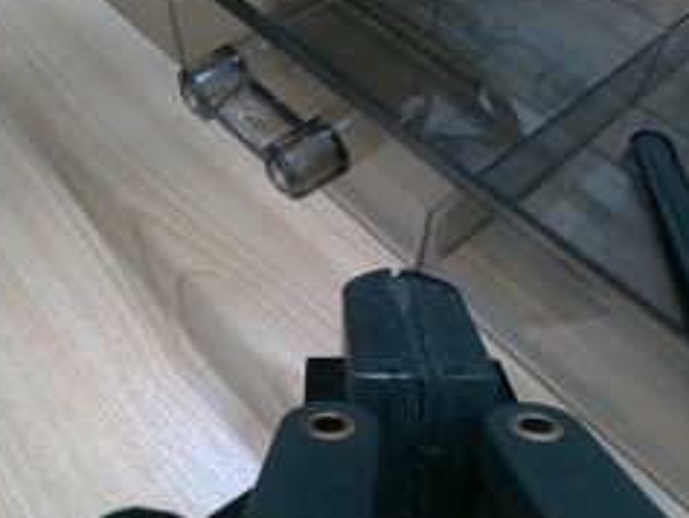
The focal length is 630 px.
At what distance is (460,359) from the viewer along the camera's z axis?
82mm

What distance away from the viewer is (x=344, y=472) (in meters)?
0.063

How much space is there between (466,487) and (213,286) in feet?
0.401

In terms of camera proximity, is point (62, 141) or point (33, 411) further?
point (62, 141)

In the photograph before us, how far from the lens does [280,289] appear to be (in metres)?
0.187

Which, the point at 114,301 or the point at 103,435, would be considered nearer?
the point at 103,435

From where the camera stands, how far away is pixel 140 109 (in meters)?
0.230

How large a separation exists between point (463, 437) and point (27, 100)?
214mm

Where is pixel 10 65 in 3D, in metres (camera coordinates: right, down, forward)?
(-0.127, -0.073, 0.240)

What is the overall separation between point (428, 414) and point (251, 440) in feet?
0.299

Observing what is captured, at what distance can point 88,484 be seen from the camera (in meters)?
0.149

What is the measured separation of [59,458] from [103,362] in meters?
0.027

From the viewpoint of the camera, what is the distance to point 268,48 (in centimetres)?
10.8

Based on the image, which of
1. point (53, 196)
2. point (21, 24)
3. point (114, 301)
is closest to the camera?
point (114, 301)

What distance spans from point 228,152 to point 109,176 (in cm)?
4.0

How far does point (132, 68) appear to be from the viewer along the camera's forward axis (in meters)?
0.243

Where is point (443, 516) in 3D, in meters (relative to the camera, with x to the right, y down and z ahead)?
(0.012, 0.032, 0.078)

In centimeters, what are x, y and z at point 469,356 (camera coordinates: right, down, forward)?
(1.6, 1.3, 8.2)

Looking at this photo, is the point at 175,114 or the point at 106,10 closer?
the point at 175,114

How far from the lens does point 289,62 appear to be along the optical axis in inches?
4.17

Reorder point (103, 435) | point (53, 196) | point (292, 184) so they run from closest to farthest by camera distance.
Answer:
point (292, 184) < point (103, 435) < point (53, 196)

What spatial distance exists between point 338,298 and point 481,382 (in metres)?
0.110

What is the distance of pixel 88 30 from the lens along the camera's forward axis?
0.840 ft
